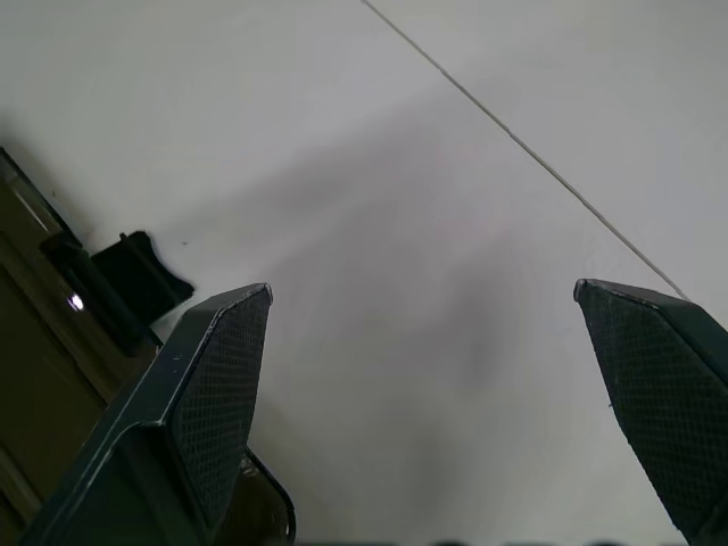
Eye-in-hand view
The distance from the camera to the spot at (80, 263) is 16 centimetres.
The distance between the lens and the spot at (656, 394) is 7 centimetres.
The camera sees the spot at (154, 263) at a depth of 17 centimetres.
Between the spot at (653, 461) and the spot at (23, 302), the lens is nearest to the spot at (653, 461).
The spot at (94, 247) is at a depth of 17 centimetres.
